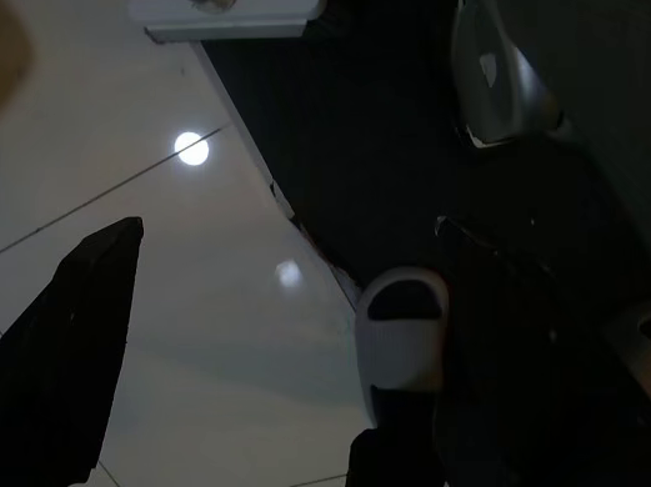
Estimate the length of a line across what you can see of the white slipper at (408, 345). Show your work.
Actual span ≈ 10.0 cm
Edge pixels: (356, 345), (442, 345)
Apparent span = 442 − 356 = 86 px
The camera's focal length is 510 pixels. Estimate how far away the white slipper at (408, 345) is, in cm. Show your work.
Depth = focal length × actual span / apparent span = 510 × 10.0 / 86 = 59.3 cm
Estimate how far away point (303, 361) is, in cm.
68.0
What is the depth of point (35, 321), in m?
0.077
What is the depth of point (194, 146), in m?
0.638
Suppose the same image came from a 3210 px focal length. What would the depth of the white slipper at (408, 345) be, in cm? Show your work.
Depth = focal length × actual span / apparent span = 3210 × 10.0 / 86 = 373.3 cm
